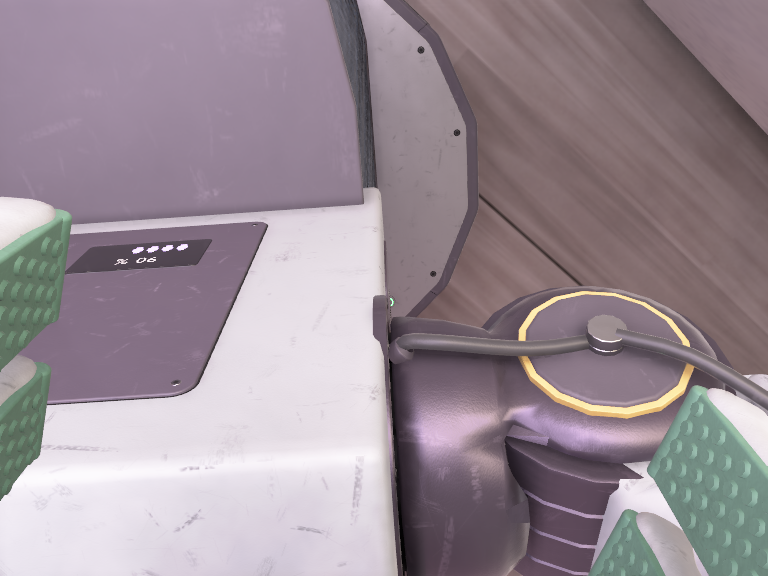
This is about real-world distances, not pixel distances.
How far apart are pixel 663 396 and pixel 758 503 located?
16.0cm

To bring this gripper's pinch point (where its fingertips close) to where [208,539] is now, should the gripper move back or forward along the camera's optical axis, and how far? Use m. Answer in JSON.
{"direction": "forward", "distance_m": 0.085}

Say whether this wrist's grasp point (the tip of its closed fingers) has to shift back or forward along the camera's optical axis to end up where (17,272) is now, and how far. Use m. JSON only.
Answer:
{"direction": "back", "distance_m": 0.032}

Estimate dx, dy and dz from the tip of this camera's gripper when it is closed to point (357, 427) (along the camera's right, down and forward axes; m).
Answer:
(-0.004, 0.019, 0.085)

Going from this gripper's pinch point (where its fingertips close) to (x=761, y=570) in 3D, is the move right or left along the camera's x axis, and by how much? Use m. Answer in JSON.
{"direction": "right", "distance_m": 0.059}

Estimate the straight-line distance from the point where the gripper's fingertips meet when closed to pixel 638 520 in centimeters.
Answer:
5.8

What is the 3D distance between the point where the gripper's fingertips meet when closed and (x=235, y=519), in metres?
0.10

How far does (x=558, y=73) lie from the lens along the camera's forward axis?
3.699 ft

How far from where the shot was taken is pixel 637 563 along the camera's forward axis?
132 millimetres

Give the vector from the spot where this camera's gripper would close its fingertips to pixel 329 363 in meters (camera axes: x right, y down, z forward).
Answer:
(-0.015, 0.003, 0.123)

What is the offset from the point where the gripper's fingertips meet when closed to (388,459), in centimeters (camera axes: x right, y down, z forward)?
(0.6, 3.3, 10.3)

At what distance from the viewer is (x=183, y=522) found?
8.50 inches

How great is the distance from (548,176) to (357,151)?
0.83 meters

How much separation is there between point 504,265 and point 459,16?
0.42 m

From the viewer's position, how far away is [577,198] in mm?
1210

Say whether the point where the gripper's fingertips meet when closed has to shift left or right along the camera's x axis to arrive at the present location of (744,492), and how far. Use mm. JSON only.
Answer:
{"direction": "right", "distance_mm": 60}

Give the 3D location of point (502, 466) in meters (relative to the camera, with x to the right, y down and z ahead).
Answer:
(0.043, 0.065, 0.259)

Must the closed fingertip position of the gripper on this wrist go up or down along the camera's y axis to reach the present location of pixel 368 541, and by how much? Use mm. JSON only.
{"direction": "down", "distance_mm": 54}

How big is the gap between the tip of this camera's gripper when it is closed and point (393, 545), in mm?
112

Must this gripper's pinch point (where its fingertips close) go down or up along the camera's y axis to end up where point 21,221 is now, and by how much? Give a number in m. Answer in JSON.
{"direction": "up", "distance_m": 0.034}
